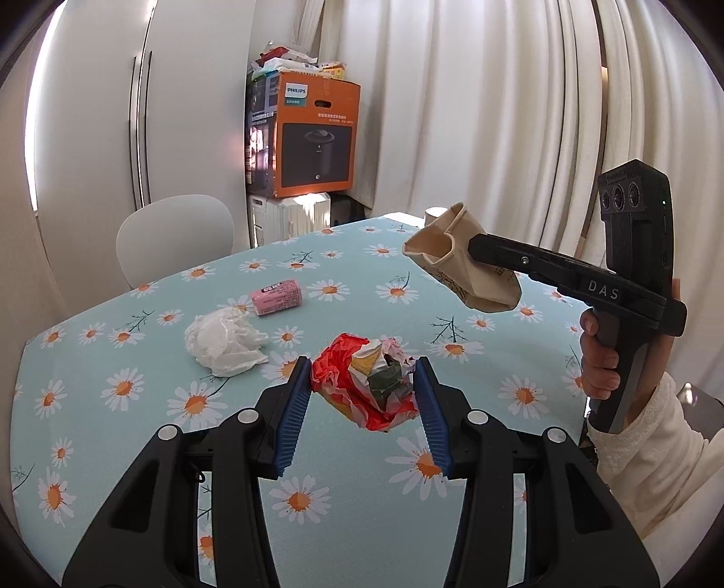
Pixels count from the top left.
Q1. From where this photo was taken, how far away is the spot at (256, 173)?
[A] 109.0 cm
[B] 227.0 cm
[C] 25.1 cm
[D] 52.3 cm
A1. A

Q2. From where this photo was taken, how far away is the spot at (387, 58)?
[A] 237.3 cm
[B] 148.4 cm
[C] 92.8 cm
[D] 58.0 cm
A2. C

Q3. From where this photo was taken, how far away is the spot at (538, 151)?
[A] 123.1 cm
[B] 70.8 cm
A3. B

Q4. From where this photo was taken, how far away is the spot at (494, 107)?
[A] 156.6 cm
[B] 108.3 cm
[C] 74.9 cm
[D] 51.8 cm
A4. C

Q5. From where this photo was taken, how far away is the spot at (506, 397)?
[A] 14.1 cm
[B] 24.6 cm
A5. B

Q6. From where this photo was taken, how far away is the spot at (269, 333)?
[A] 31.4 cm
[B] 44.9 cm
A6. A

Q7. So how far away from us is the spot at (180, 215) in this picture?
[A] 126.2 cm
[B] 69.7 cm
[C] 38.5 cm
[D] 228.3 cm
A7. B

Q8. Could you work out the distance between the spot at (506, 397) and the spot at (256, 173)?
[A] 48.7 cm
[B] 30.7 cm
[C] 122.2 cm
[D] 77.1 cm
A8. C

